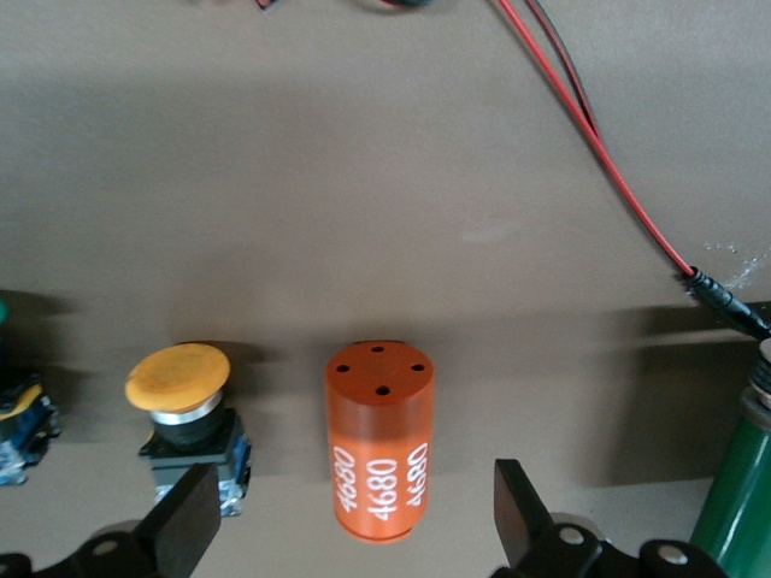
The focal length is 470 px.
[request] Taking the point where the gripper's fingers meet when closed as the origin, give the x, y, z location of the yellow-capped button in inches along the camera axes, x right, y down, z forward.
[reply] [-2.7, -0.9, 0.5]
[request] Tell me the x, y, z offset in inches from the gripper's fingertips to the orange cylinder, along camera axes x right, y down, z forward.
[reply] [0.3, -0.2, 0.4]
